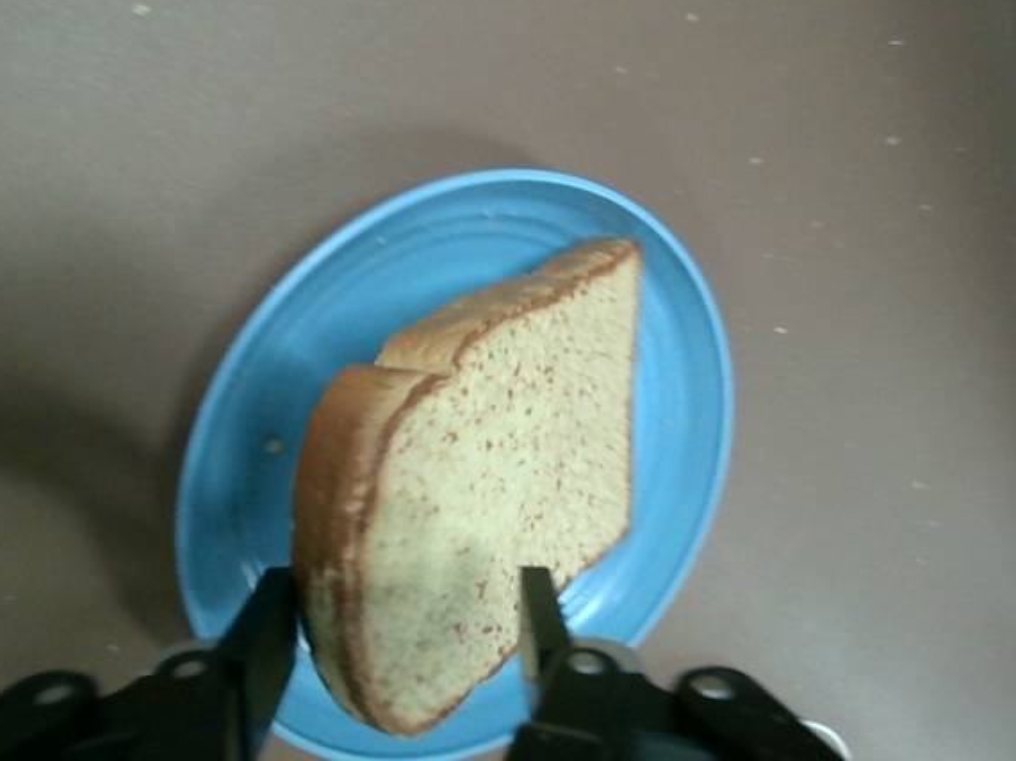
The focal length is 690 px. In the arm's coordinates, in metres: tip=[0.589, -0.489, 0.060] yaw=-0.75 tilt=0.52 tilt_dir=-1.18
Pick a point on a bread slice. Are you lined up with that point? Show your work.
Bread slice: pixel (467, 458)
Spot straight below the gripper: (407, 602)
Gap right in the image ≈ 0.017 m
Gap up in the image ≈ 0.033 m
Image right, in the arm's axes = (cos(yaw), sin(yaw)) = (cos(-0.75), sin(-0.75)) = (0.732, -0.682)
Image up, in the arm's axes = (-sin(yaw), cos(yaw)) = (0.682, 0.732)
Move = gap right * image right + gap up * image up = 0.017 * (0.732, -0.682) + 0.033 * (0.682, 0.732) = (0.035, 0.013) m
New position = tip + move = (0.589, -0.489) + (0.035, 0.013) = (0.624, -0.476) m
Distance to move = sqrt(0.035^2 + 0.013^2) = 0.037 m
Lined up (within 0.02 m)? 0.037 >= 0.02, so no
